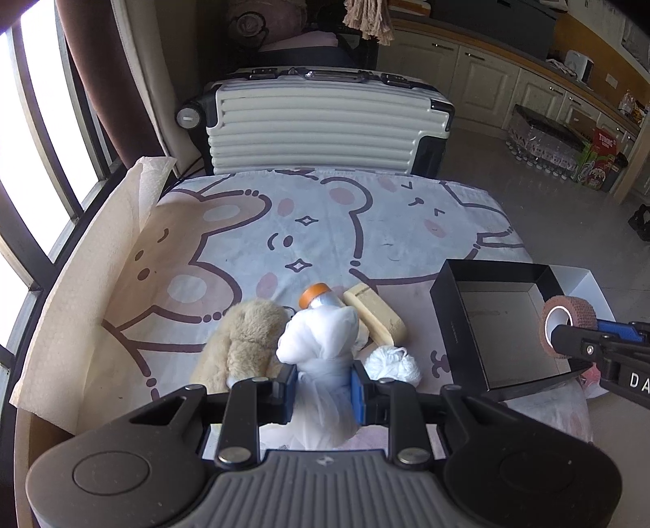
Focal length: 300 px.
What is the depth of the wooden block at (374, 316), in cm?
35.0
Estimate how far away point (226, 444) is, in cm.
6.4
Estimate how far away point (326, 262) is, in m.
0.45
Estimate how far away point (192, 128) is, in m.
0.49
